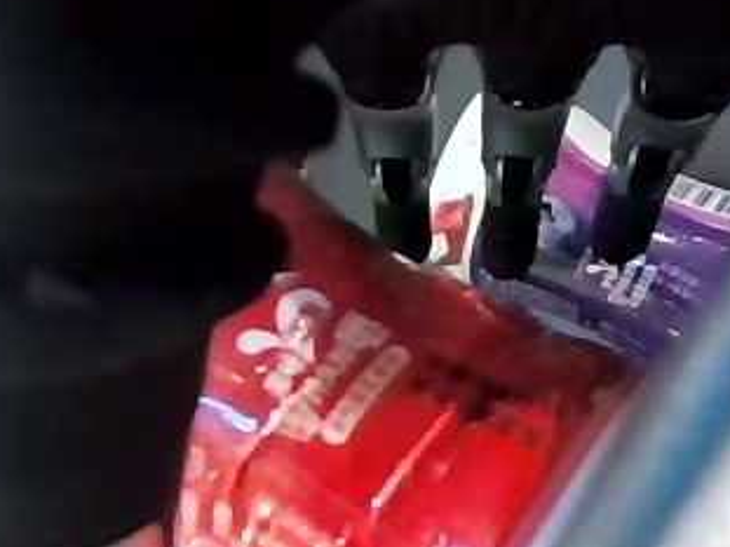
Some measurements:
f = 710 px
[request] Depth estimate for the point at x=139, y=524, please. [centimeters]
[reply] 6.9 cm.
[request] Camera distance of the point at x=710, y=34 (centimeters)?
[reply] 8.5 cm.
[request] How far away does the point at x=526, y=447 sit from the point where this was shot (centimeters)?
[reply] 8.9 cm.
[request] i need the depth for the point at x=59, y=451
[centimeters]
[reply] 6.0 cm.
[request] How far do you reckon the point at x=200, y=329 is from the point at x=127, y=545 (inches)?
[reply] 1.0 in.
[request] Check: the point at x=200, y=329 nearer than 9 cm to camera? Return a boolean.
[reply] True
